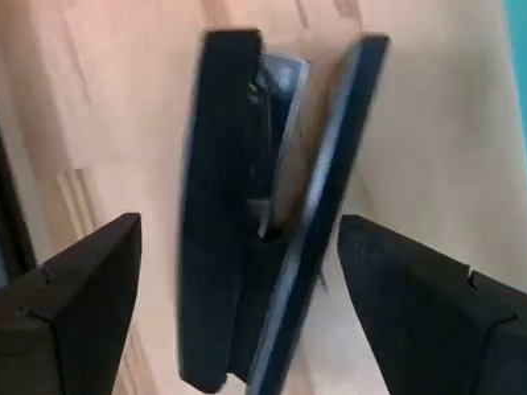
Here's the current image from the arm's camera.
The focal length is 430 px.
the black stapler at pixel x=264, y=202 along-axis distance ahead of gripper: 1 in
